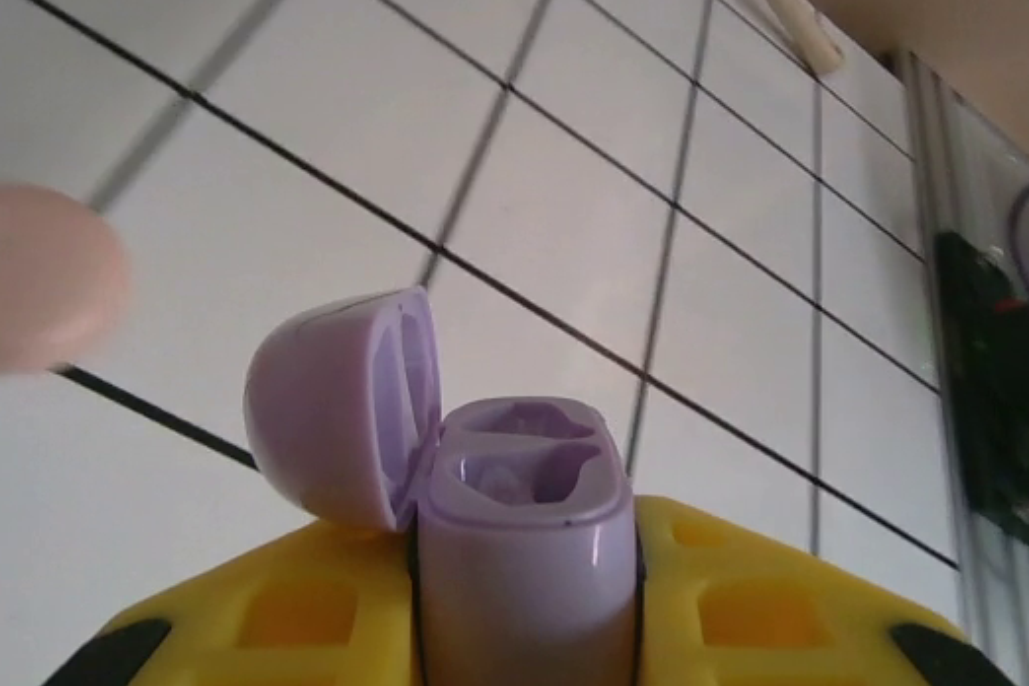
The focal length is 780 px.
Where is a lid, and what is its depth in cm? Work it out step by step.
Location: (345, 377)
Opposite edges: (332, 304), (355, 524)
Span in the image = sqrt((355 - 332)^2 + (524 - 304)^2) = 221 px
True span ≈ 2.2 cm
Depth = focal length * true span / span in the image = 780 * 2.2 / 221 = 7.8 cm
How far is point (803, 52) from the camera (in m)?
0.530
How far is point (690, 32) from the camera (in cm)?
46.8
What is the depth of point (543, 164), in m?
0.342
